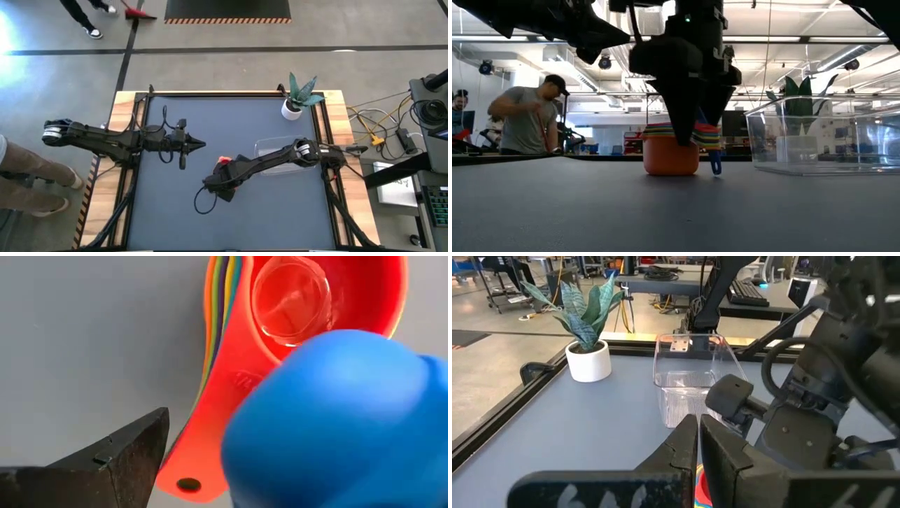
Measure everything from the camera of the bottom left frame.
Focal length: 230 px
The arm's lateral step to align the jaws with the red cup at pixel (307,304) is 3.6 cm to the right.
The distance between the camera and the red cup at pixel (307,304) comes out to 12.2 cm.
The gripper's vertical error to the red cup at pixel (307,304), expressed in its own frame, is 5.2 cm up.
